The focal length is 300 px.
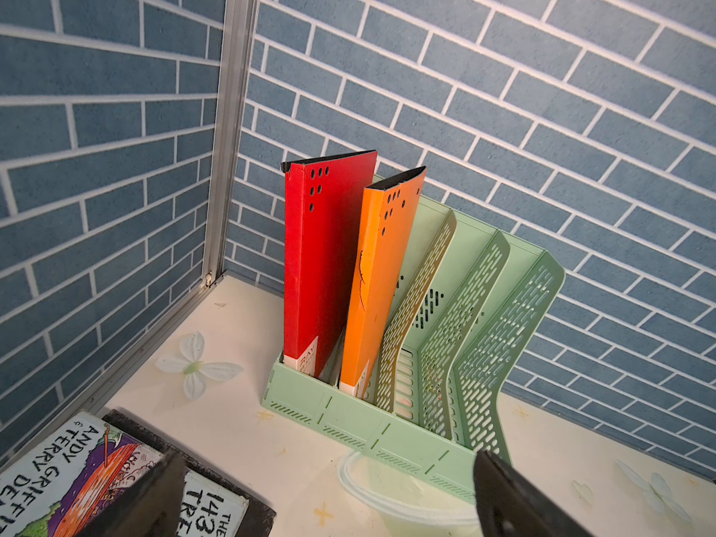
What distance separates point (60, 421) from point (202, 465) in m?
0.208

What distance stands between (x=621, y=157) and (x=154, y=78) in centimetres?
60.3

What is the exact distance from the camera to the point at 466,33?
0.422m

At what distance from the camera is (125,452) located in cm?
26.9

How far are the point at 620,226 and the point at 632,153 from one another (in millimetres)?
100

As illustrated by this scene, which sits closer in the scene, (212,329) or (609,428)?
(212,329)

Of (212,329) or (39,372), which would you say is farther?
(212,329)

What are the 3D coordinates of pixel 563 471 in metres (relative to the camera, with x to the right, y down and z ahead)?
(0.355, 0.332, 0.541)

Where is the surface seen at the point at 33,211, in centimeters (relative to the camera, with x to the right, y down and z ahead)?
(-28.8, -4.8, 24.2)

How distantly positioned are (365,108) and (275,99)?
0.145 meters

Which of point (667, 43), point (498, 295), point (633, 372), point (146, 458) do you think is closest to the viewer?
point (146, 458)

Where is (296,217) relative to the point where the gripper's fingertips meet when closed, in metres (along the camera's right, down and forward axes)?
(-0.053, -0.102, 0.200)

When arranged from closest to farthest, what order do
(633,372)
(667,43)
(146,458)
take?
(146,458) < (667,43) < (633,372)

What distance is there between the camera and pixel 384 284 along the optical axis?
0.390 m

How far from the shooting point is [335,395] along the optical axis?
14.54 inches

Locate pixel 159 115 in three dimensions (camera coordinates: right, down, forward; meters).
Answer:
(-0.245, -0.175, 0.357)

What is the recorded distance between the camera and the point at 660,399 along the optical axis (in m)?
0.626

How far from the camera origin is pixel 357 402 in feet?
1.211

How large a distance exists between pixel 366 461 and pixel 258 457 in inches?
5.82

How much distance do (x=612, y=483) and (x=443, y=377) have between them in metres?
0.397

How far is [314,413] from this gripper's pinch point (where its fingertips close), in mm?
328

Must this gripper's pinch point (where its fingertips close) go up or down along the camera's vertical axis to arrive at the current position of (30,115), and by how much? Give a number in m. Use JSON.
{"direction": "up", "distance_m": 0.171}

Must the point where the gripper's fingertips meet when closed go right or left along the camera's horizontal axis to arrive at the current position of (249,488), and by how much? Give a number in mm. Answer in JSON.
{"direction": "left", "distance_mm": 115}

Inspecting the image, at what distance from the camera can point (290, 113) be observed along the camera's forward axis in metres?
0.492

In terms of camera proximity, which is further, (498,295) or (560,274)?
(498,295)

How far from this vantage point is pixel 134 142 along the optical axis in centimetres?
33.2

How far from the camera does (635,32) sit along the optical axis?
0.400 metres
